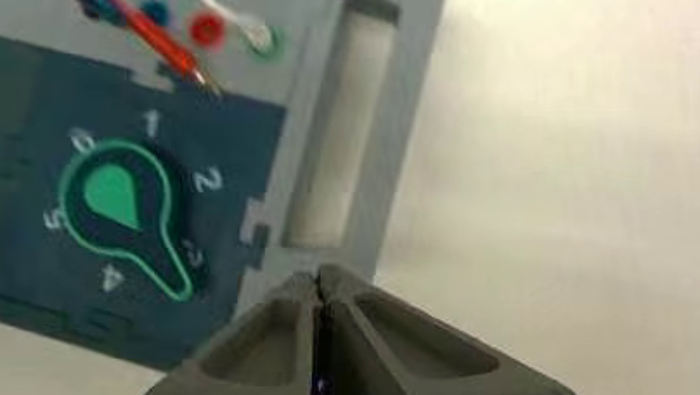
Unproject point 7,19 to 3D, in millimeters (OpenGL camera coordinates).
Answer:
(-137, 71, -280)

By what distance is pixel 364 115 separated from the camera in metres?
0.358

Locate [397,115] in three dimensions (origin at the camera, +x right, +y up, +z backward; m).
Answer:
(0.017, 0.031, -0.276)

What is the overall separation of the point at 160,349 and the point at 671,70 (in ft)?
0.869

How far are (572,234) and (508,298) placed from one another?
4.2cm

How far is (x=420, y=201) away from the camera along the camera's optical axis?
1.184 ft

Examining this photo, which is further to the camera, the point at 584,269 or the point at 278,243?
the point at 584,269

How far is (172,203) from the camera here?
257 millimetres

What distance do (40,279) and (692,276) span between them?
0.938 feet

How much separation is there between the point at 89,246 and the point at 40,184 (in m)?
0.043

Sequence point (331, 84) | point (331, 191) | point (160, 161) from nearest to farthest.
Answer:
point (160, 161)
point (331, 84)
point (331, 191)

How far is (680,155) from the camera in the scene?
0.358 meters

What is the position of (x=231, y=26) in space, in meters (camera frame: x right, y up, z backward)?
(-0.046, 0.066, -0.277)

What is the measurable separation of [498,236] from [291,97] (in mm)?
135

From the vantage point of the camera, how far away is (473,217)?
36.0cm

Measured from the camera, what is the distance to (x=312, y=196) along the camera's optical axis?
0.353m

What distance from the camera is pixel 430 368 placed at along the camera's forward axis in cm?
8.7

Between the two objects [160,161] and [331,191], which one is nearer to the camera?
[160,161]

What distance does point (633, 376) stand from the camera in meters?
0.355

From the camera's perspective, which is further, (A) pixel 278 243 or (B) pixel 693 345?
(B) pixel 693 345

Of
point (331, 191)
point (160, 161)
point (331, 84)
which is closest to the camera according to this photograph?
point (160, 161)

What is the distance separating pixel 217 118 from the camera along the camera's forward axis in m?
0.277

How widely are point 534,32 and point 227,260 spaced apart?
191 millimetres
